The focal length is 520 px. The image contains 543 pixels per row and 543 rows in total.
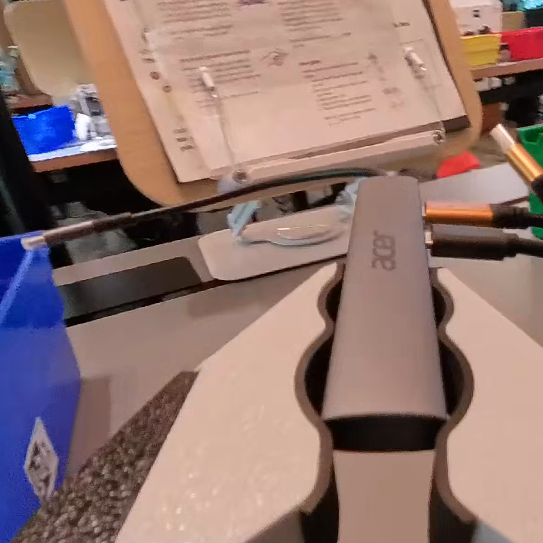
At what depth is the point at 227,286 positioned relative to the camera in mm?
507

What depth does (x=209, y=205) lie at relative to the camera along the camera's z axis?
17.45 inches

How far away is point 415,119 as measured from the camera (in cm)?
48.3

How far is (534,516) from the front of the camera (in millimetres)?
61

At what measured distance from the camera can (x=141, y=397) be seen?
35.8 centimetres

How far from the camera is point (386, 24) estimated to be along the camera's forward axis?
1.646ft
